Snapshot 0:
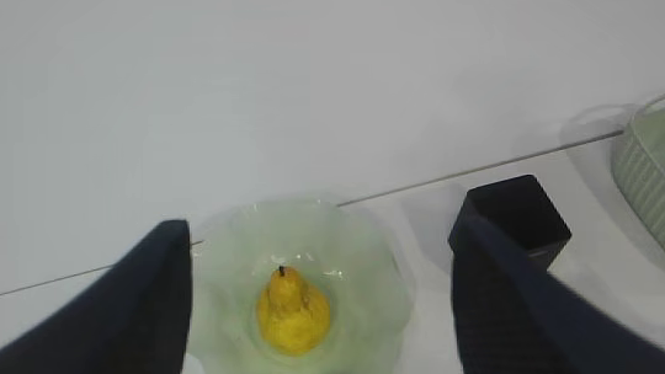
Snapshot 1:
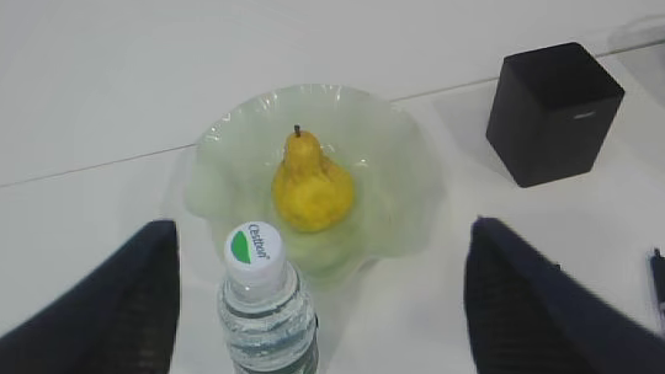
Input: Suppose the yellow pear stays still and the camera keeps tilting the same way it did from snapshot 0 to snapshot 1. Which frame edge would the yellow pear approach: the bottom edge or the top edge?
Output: the top edge
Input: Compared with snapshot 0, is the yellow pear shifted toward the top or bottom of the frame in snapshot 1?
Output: top
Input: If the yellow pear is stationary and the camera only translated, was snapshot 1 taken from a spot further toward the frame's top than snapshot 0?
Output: no
